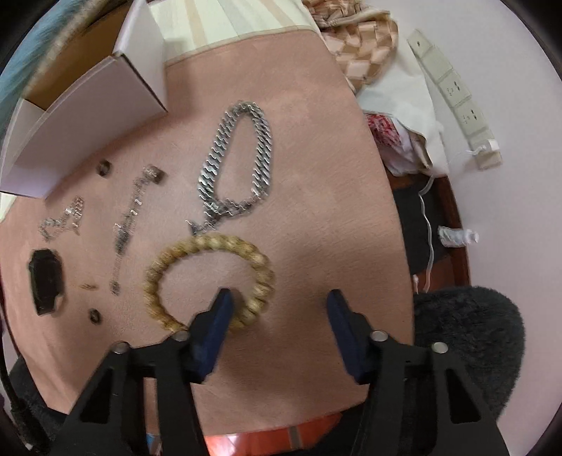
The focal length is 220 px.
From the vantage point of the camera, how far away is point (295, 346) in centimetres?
12.7

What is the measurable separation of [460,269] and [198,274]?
0.795 metres

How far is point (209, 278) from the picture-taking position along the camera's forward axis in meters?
0.127

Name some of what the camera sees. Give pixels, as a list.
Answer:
- wooden bead bracelet (207, 246)

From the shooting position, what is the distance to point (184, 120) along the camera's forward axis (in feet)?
0.425

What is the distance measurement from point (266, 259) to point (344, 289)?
5.2 cm

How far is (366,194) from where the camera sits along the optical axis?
0.431 ft

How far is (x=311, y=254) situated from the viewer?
12.9 centimetres

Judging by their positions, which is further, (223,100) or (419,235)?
(419,235)

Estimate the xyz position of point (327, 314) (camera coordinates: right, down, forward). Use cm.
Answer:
(3.0, 4.8, 12.8)

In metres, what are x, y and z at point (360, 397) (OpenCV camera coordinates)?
(0.064, 0.125, 0.127)

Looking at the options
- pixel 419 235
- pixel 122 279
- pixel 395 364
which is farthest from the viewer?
pixel 419 235

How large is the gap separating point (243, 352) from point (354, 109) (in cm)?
18.8

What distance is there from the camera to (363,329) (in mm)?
82

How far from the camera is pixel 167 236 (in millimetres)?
127

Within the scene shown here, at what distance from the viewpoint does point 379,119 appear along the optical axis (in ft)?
1.357

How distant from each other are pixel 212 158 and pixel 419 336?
230 millimetres

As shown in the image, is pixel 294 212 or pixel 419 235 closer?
pixel 294 212
